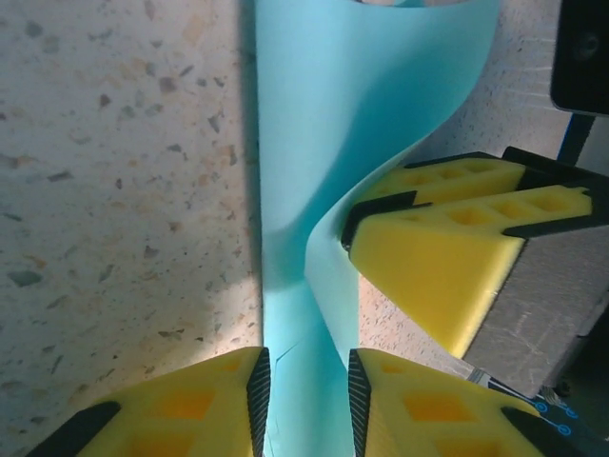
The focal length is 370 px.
My fingers reach the paper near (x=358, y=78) once I move 1.3 centimeters right, 6.3 centimeters up and 4.4 centimeters forward.
